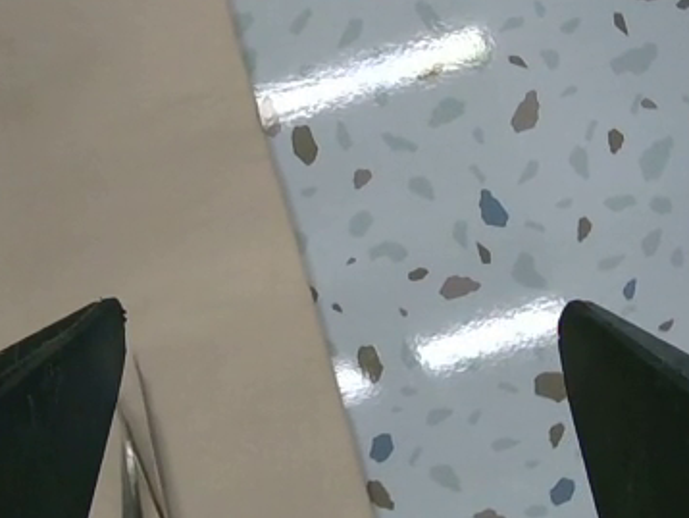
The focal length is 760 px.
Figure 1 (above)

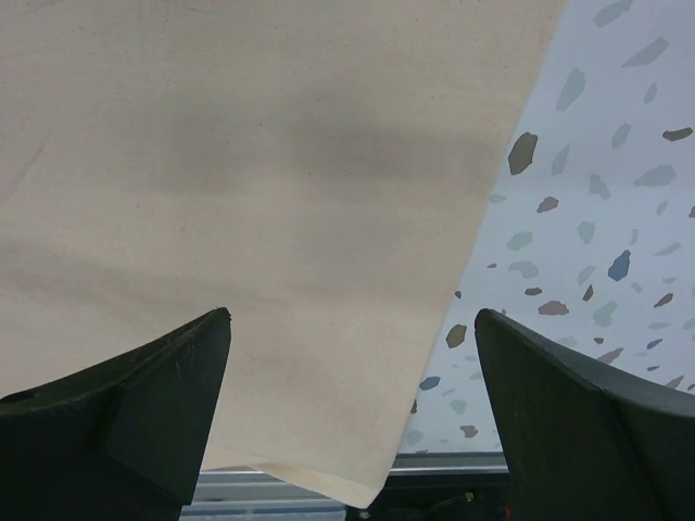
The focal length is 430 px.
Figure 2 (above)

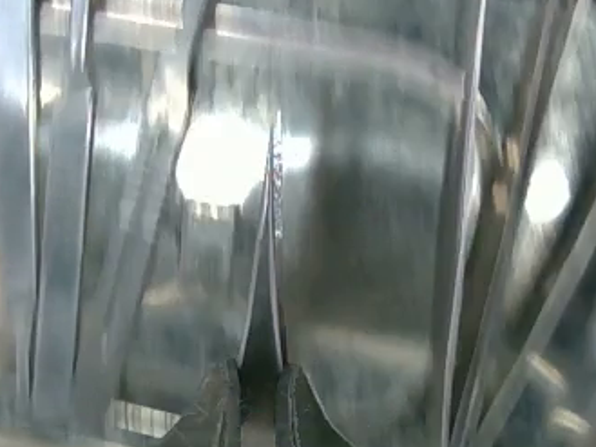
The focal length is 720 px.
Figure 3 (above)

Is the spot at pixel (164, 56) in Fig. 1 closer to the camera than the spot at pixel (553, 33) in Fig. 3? No
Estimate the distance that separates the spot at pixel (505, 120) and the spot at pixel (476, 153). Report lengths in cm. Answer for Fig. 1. 2.2 cm
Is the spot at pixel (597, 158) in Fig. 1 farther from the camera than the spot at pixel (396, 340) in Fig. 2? Yes
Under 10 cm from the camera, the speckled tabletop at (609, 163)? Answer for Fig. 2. No
